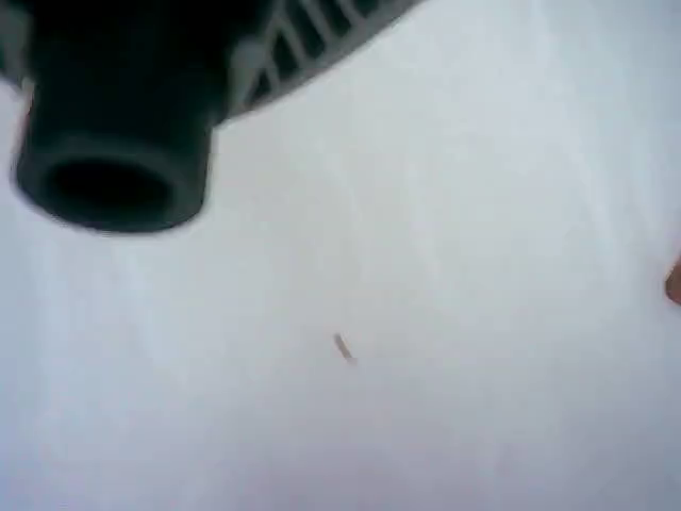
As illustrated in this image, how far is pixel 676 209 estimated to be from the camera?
207 mm
